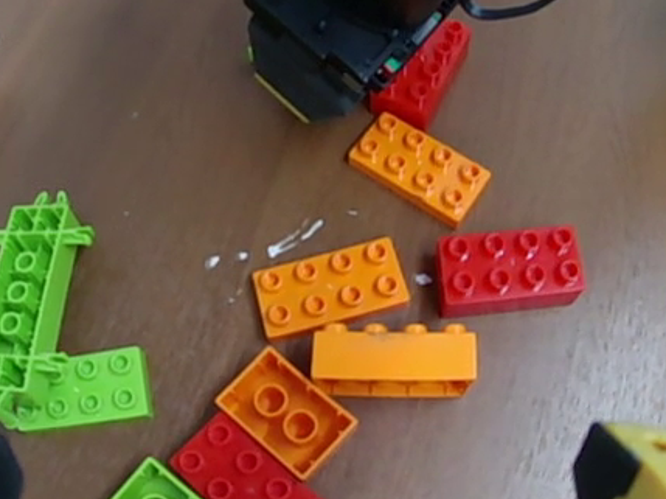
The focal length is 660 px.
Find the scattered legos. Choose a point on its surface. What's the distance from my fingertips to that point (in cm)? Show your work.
Where the fingertips would meet: pixel (294, 486), depth ~ 9.0 cm
Scattered legos: pixel (328, 286), depth ~ 27.9 cm
Ahead = object depth - fingertip depth = 27.9 - 9.0 = 18.9 cm
Right of the fingertips ~ 1.9 cm
Down from the fingertips ~ 0.3 cm
Total distance = sqrt(ahead**2 + right**2 + down**2) = sqrt(18.9**2 + 1.9**2 + 0.3**2) = 19.0 cm
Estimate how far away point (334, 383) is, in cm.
25.9
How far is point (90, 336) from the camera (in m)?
0.29
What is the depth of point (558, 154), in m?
0.31
